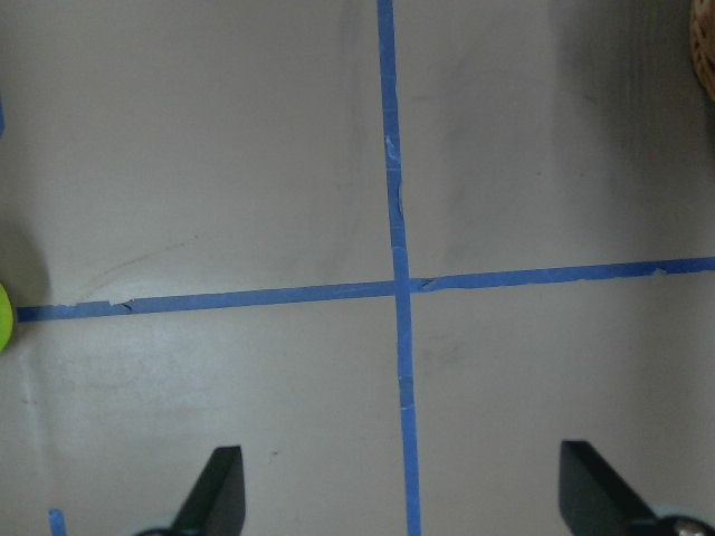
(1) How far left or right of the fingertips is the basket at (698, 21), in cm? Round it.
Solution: right 19
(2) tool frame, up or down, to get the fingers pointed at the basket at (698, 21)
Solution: up
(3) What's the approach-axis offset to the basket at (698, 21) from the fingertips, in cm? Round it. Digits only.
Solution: 18
